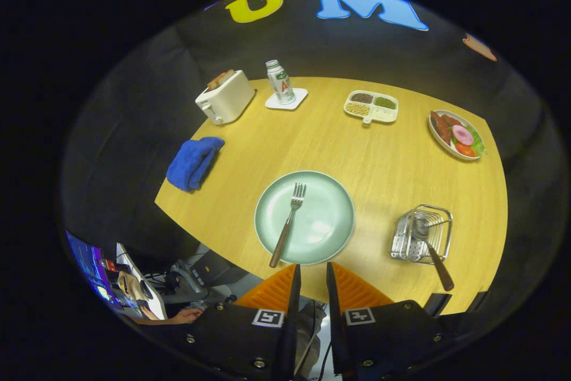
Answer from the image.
the counter at <380, 163> depth value: 14.9 inches
estimated width of the pale green plate at <327, 211>: 8.1 inches
point-to-point distance the counter at <380, 163>–the pale green plate at <327, 211>: 7.2 inches
the pale green plate at <327, 211> distance to camera: 13.9 inches
